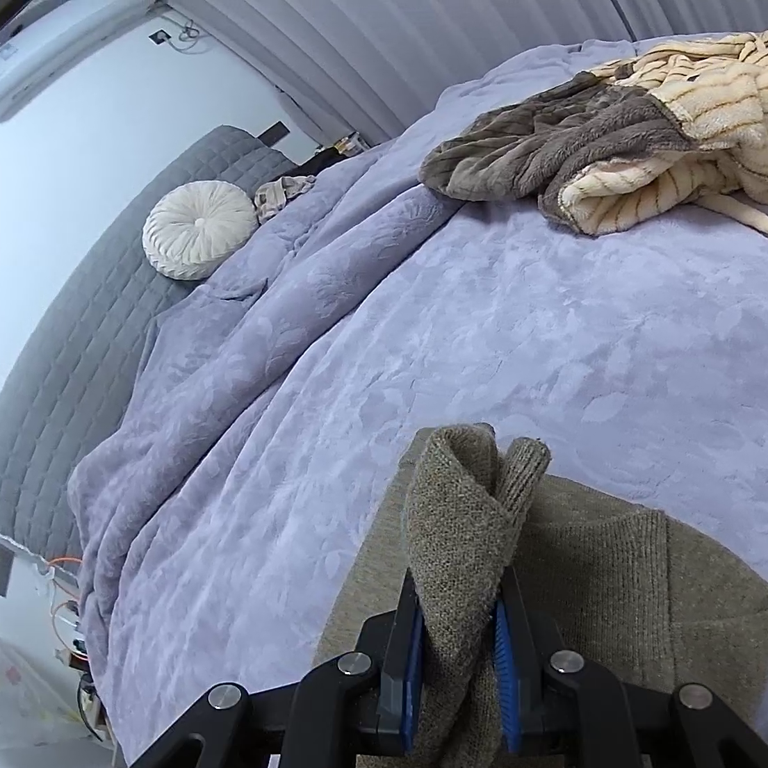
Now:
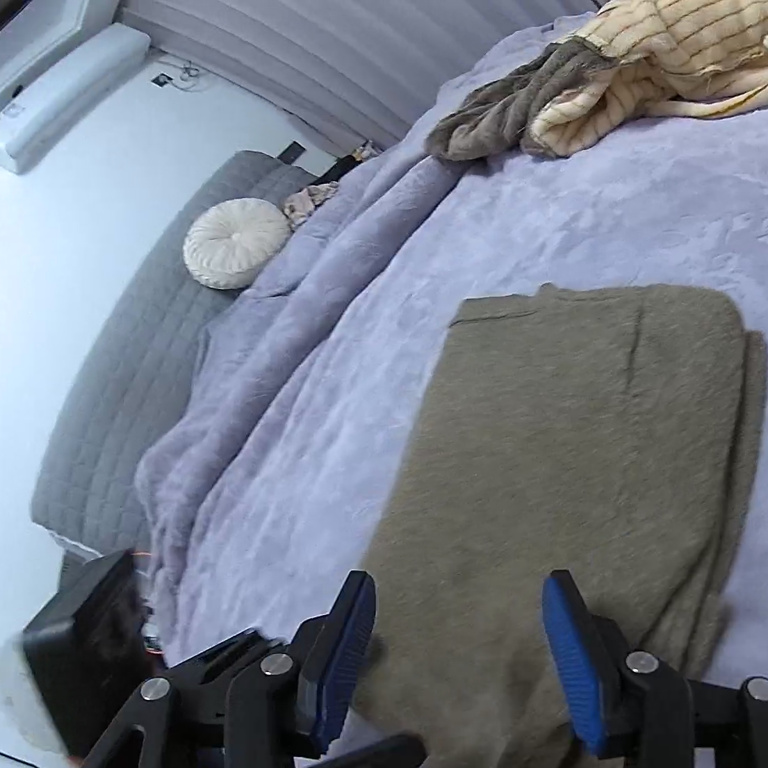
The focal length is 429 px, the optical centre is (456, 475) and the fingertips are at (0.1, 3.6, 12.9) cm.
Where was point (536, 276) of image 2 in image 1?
[542, 421]
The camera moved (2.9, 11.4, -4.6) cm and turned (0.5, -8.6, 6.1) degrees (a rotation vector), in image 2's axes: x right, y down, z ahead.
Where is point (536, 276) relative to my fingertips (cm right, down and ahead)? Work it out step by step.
Same point in image 1: (542, 421)
Lens distortion: too large to triangulate
Depth by eye ≈ 30.2 cm
Right of the camera ≈ 6.2 cm
Down from the camera ≈ -15.3 cm
Offset = (right, down, depth) − fingertips = (6.2, -15.3, 30.2) − (0.1, 3.6, 12.9) = (6.1, -18.9, 17.3) cm
Between the fingers? no
